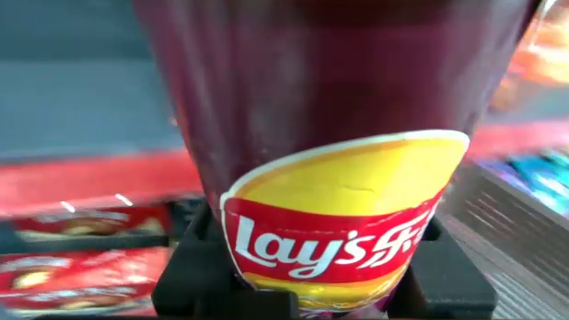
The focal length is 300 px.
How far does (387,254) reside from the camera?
0.06 meters

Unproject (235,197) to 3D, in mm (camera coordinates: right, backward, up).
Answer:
(-9, -57, -7)

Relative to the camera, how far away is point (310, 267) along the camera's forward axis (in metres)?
0.06

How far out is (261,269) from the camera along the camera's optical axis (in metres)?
0.07

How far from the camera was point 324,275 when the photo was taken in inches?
2.50

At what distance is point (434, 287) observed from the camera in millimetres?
71

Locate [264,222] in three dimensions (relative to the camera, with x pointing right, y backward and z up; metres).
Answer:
(-0.004, -0.058, -0.012)

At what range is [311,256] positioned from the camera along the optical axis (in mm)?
60

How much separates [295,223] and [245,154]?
0.64 inches

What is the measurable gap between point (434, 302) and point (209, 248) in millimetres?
57

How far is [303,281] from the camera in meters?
0.07

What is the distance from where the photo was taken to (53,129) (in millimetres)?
239

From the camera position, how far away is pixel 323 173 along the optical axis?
0.05 metres

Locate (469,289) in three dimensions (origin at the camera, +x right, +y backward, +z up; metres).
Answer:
(0.044, -0.071, -0.031)

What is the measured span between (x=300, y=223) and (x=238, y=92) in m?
0.03

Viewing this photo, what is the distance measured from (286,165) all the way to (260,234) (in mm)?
18
